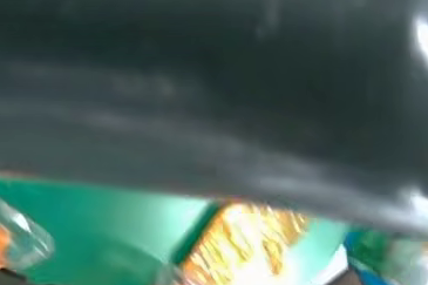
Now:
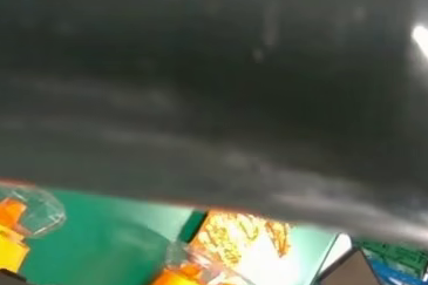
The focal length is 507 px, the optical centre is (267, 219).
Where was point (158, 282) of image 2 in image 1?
out of view
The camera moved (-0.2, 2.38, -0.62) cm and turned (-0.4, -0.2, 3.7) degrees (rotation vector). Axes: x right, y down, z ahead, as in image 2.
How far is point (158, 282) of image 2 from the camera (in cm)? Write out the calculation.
Match in image 1: out of view, so can't triangulate
Depth ≈ 46.5 cm
